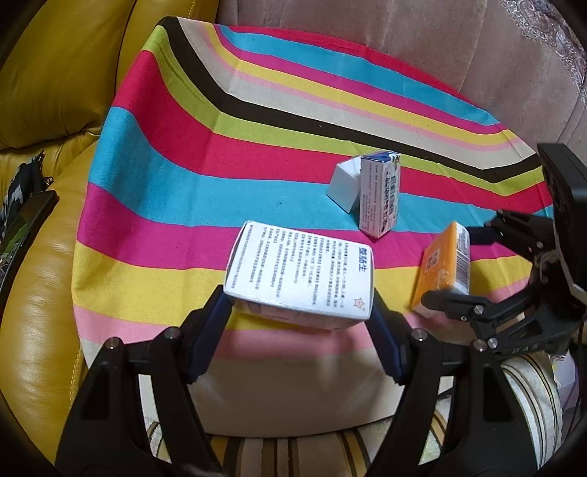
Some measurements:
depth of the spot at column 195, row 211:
18.0 centimetres
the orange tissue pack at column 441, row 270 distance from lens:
13.8 centimetres
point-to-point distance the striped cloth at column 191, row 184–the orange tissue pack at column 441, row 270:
22.2 centimetres
